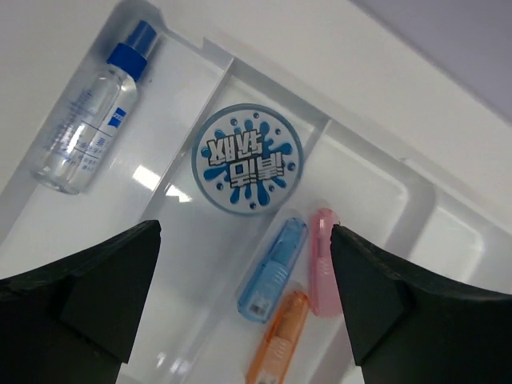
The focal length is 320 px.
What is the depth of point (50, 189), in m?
0.224
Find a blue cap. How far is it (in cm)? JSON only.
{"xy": [129, 56], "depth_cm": 20.7}
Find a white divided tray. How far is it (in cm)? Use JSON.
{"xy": [194, 339], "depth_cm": 24.2}
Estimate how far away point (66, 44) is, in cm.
22.6
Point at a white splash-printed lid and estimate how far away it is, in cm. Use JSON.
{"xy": [248, 158], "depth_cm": 17.6}
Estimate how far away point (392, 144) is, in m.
0.264
